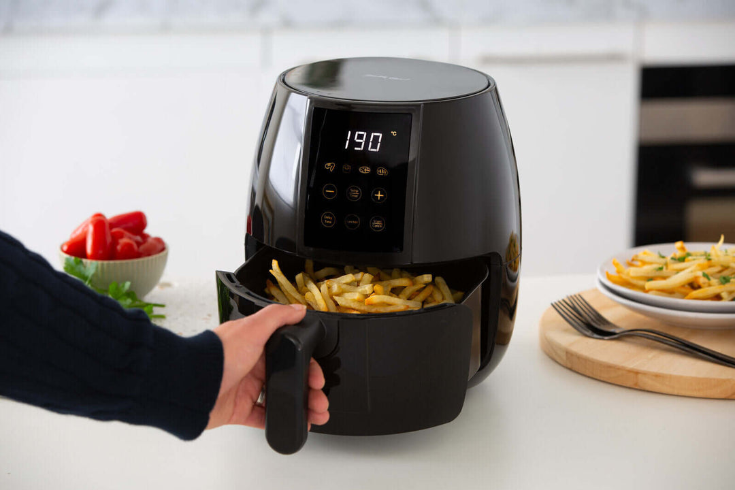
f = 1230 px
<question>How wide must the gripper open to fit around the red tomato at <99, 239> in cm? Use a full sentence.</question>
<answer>The estimated width of the red tomato at <99, 239> is 3 centimeters.</answer>
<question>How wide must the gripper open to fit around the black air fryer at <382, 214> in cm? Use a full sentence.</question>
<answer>The estimated width of the black air fryer at <382, 214> is 24 centimeters.</answer>
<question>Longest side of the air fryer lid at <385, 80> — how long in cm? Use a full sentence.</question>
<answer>In the real world, the longest dimension of the air fryer lid at <385, 80> is about 19 centimeters.</answer>
